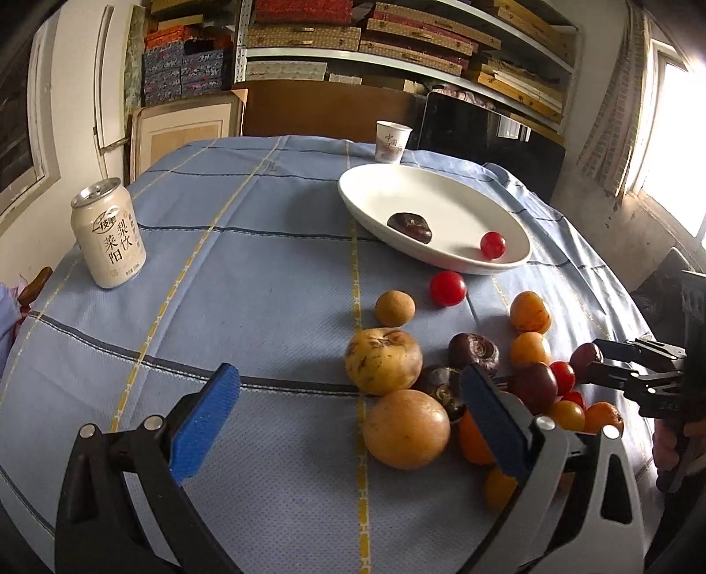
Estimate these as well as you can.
The spot at [382, 258] closer than the spot at [359, 88]?
yes
Which is the more distant of the spot at [381, 81] and the spot at [277, 417]?
the spot at [381, 81]
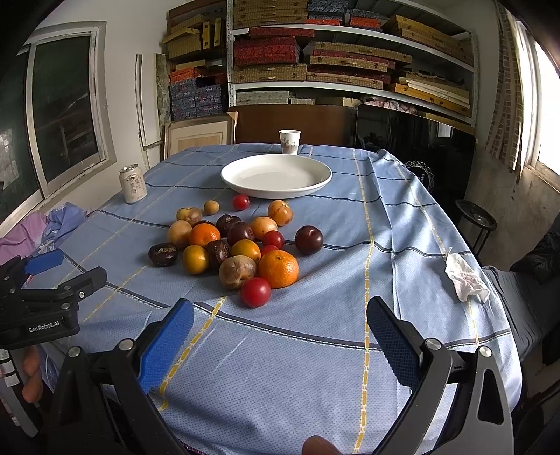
The crumpled tissue at [465, 279] closer than the empty white plate at [277, 175]?
yes
Which is the more distant of the paper cup at [289, 142] and the drink can at [132, 184]?
the paper cup
